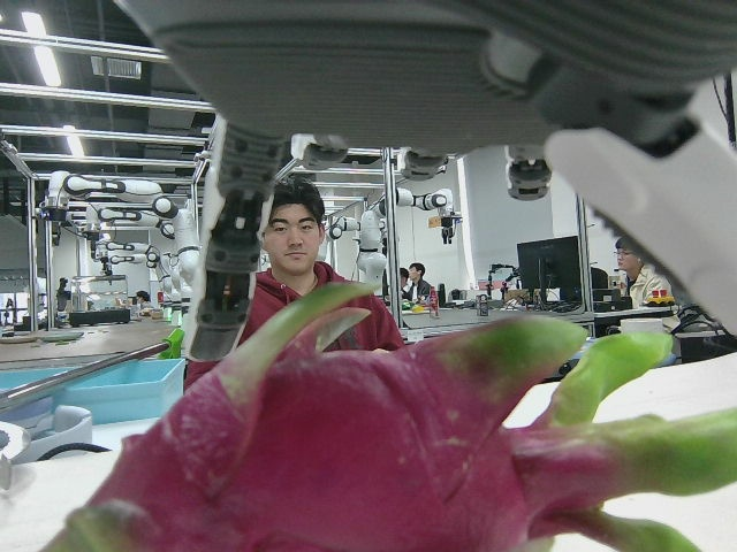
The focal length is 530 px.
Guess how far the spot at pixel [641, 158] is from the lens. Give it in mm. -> 79
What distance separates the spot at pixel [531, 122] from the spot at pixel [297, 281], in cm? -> 141.7
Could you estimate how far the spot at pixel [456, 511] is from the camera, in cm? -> 12.0
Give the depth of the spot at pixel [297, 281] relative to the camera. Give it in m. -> 1.492
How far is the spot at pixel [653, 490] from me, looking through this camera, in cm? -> 14.5
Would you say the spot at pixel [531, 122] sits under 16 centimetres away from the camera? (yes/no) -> Yes
